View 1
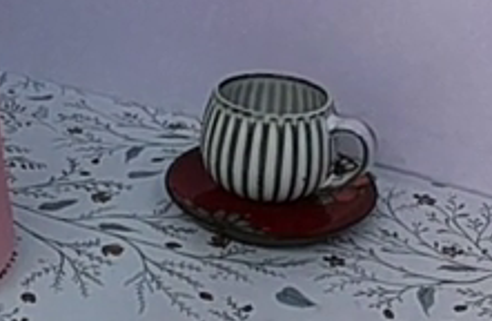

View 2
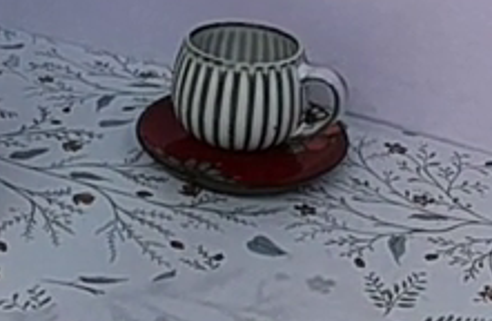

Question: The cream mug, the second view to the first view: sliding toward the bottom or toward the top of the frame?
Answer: toward the bottom

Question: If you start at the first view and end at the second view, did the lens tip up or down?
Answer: down

